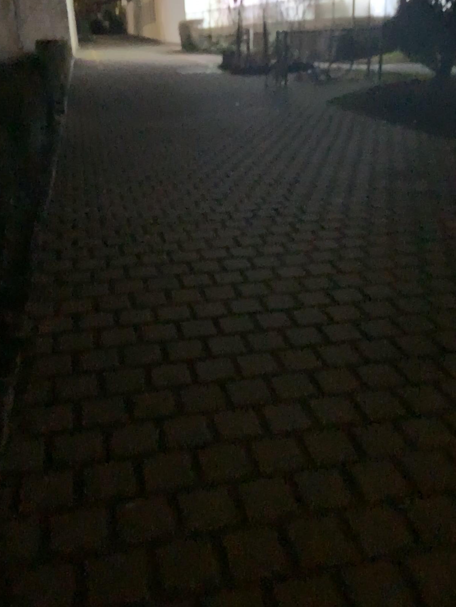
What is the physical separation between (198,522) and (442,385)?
1274 millimetres

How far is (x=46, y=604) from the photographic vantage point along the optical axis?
163cm

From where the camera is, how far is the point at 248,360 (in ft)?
9.09

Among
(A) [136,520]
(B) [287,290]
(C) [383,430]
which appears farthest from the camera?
(B) [287,290]

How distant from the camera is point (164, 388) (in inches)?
101

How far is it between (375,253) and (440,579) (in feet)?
8.32

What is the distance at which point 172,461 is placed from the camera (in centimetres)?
215

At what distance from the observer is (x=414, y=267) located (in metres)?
3.75

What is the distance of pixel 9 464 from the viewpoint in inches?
83.6

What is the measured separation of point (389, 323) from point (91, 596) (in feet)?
6.52

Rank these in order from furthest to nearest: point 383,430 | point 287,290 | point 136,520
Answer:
1. point 287,290
2. point 383,430
3. point 136,520

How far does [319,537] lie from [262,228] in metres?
2.89

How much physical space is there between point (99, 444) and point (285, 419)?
27.9 inches

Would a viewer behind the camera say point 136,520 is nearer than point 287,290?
Yes

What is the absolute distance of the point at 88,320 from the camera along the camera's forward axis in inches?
122

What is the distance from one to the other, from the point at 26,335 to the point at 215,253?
146 centimetres

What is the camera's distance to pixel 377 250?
13.2 ft

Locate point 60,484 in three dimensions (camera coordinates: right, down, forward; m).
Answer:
(-0.56, 0.60, 2.04)

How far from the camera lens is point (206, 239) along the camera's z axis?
4230 mm

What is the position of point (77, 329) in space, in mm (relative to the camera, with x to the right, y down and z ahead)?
(-749, 129, 3014)

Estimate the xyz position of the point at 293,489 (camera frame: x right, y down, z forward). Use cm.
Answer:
(22, 62, 202)

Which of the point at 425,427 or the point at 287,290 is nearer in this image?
the point at 425,427

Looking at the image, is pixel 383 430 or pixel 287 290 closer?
pixel 383 430
